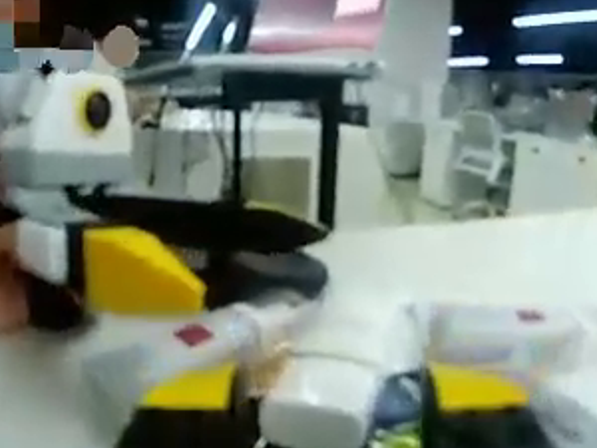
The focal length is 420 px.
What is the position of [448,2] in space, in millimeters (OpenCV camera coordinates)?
(1743, -2597, 4185)

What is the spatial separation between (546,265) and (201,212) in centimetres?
32.0

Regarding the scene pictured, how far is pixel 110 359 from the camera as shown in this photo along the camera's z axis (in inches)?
6.03

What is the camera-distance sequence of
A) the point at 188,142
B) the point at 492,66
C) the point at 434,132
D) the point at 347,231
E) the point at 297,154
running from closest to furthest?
the point at 347,231 < the point at 188,142 < the point at 297,154 < the point at 434,132 < the point at 492,66

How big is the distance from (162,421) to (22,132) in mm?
176

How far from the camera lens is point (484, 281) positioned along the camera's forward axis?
0.324 m

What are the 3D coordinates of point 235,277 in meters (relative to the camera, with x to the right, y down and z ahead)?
(-0.042, 0.036, 0.272)

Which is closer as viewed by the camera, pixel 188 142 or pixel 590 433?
pixel 590 433

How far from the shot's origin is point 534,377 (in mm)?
190

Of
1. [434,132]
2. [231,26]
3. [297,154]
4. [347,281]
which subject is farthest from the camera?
[434,132]

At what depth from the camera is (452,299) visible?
0.294 metres

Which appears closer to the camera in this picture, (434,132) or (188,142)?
(188,142)

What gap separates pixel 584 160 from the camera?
7.104 ft

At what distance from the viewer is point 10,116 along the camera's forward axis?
7.28 inches

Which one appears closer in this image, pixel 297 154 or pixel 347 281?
pixel 347 281

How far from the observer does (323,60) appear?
0.445 meters

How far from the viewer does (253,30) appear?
0.730 m

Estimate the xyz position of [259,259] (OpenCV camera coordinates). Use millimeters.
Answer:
(-27, 25, 286)

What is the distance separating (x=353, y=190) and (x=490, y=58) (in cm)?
379.4

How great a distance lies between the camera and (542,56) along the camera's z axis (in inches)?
161.15

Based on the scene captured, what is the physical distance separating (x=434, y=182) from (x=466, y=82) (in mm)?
1853

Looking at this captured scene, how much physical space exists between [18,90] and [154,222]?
0.112 m

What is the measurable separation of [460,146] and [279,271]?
3480mm
